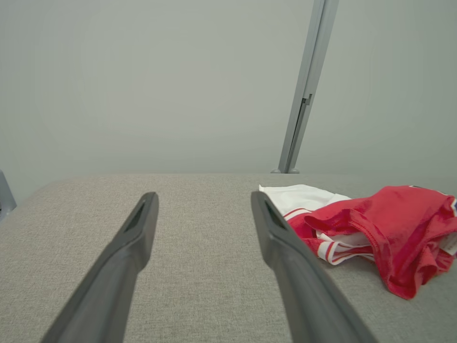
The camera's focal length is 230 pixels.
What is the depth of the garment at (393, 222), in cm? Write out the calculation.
Actual span ~ 15.2 cm
Opposite edges: (334, 264), (438, 192)
Span in the image = sqrt((438 - 334)**2 + (264 - 192)**2) = 126 px
Distance = focal length * actual span / span in the image = 230 * 15.2 / 126 = 27.7 cm
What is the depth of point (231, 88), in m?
0.696
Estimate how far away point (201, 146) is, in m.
0.776
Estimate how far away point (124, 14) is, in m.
0.581
